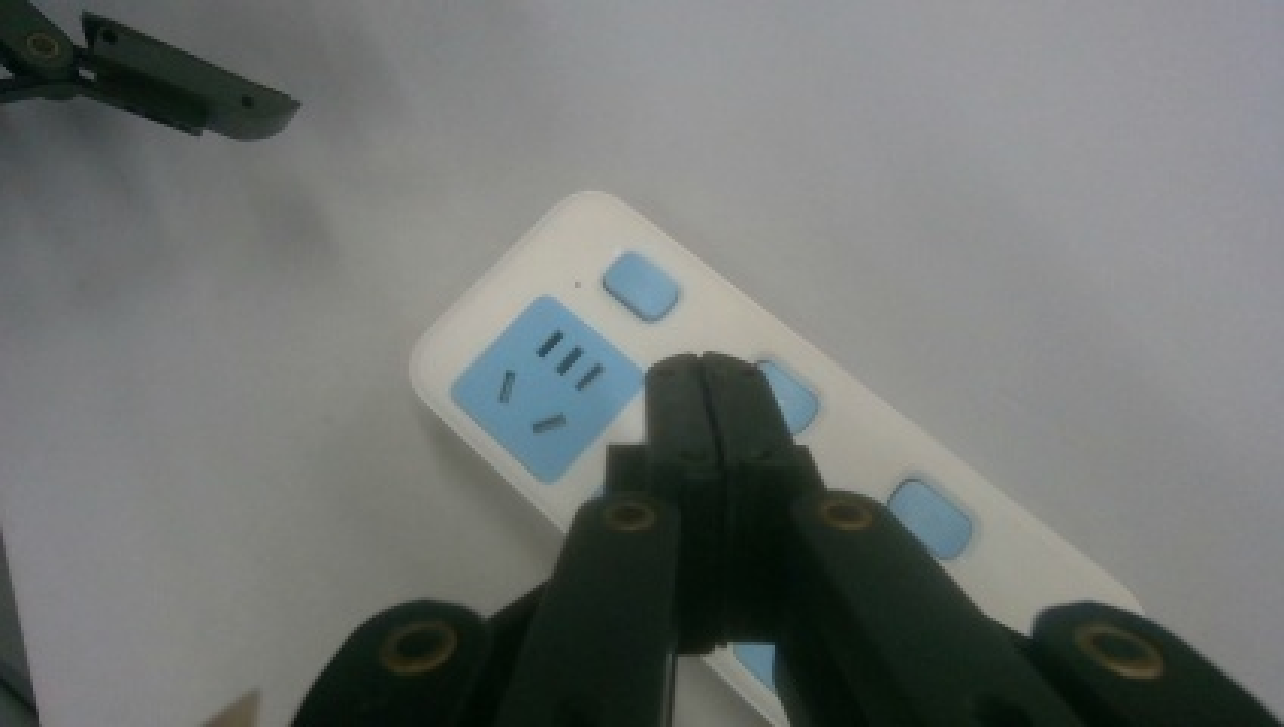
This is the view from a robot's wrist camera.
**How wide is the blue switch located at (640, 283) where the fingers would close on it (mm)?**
12 millimetres

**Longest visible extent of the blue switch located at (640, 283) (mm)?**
17 millimetres

